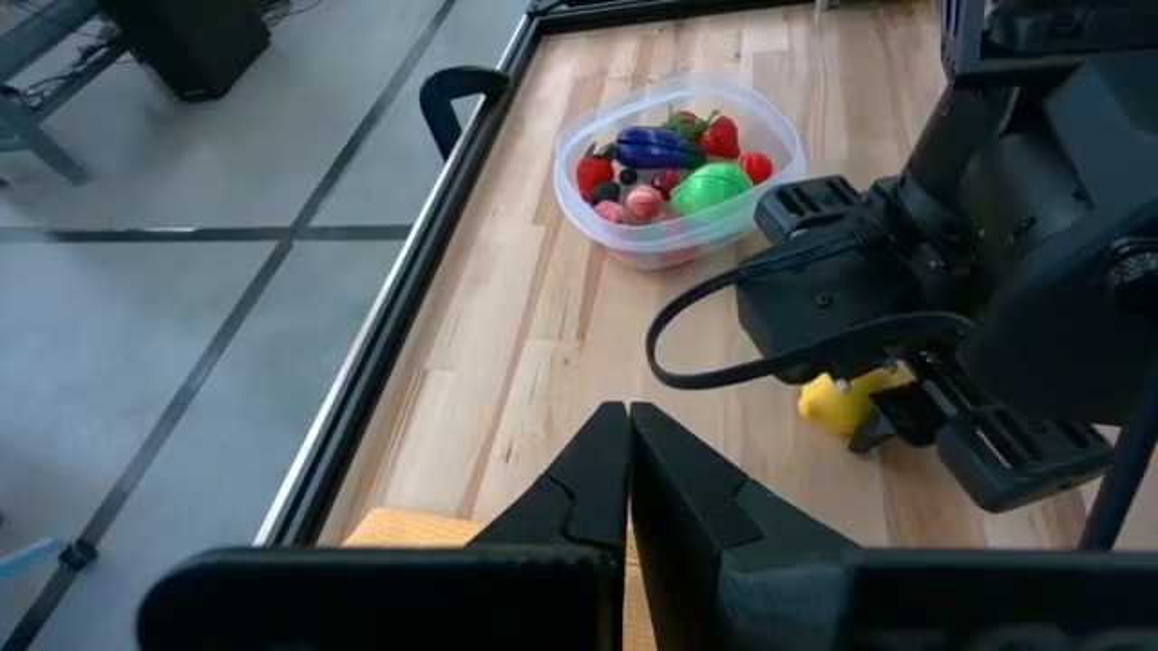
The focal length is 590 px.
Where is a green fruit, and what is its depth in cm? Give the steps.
Position in the image: (717, 181)
Edges: (672, 204), (741, 170)
Apparent size = sqrt((741 - 672)**2 + (204 - 170)**2) = 77 px
True size ~ 5.3 cm
Depth = focal length * true size / apparent size = 590 * 5.3 / 77 = 40.6 cm
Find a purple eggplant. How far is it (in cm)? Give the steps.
Position in the image: (654, 147)
Edges: (616, 148), (701, 148)
Apparent size = 701 - 616 = 85 px
True size ~ 6.8 cm
Depth = focal length * true size / apparent size = 590 * 6.8 / 85 = 47.2 cm
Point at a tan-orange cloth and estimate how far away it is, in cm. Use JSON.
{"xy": [391, 527], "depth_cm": 33.7}
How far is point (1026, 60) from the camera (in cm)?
17.8
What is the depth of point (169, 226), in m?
2.318
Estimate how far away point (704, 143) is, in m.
0.472
